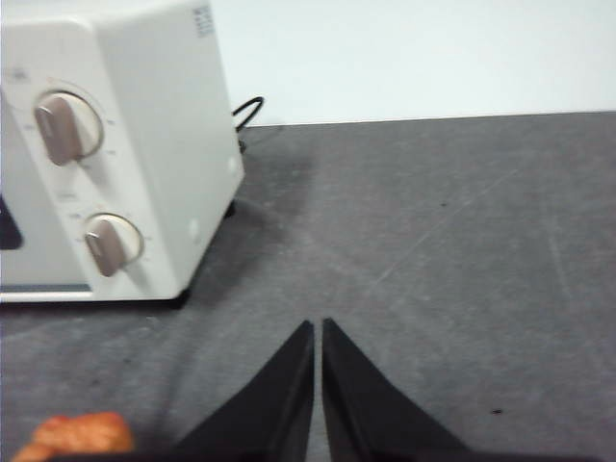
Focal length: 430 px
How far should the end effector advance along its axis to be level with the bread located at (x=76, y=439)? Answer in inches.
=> Roughly 2 inches.
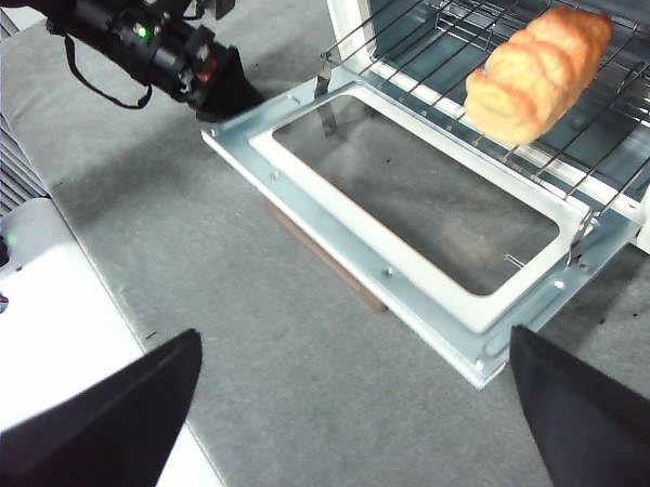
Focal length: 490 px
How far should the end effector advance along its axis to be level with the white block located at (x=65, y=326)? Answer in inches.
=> Roughly 10 inches.
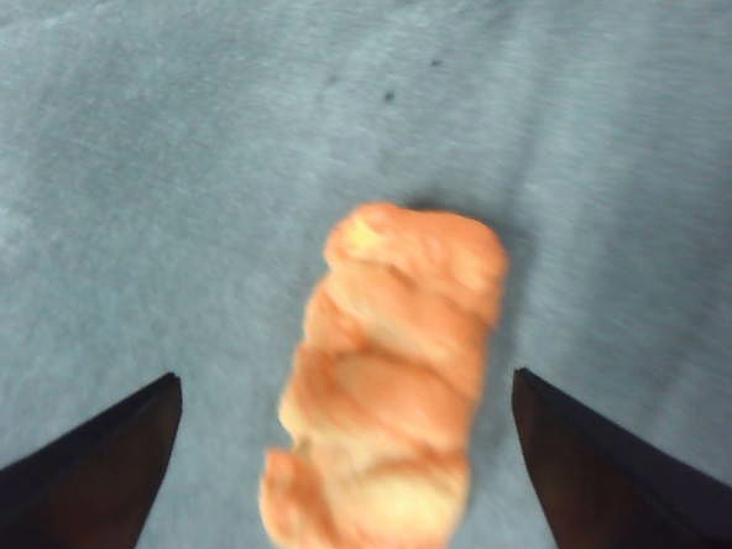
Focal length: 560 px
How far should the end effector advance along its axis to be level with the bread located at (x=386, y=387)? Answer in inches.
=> Roughly 1 inch.
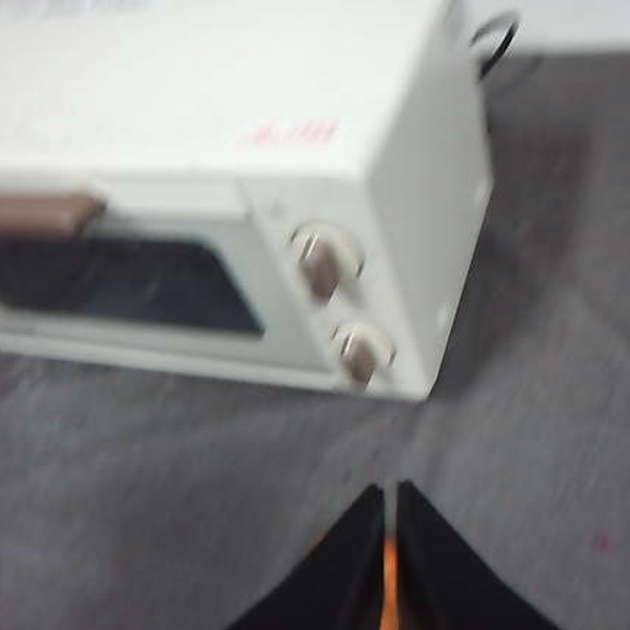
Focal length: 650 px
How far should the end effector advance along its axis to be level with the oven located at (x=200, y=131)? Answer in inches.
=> Roughly 9 inches.
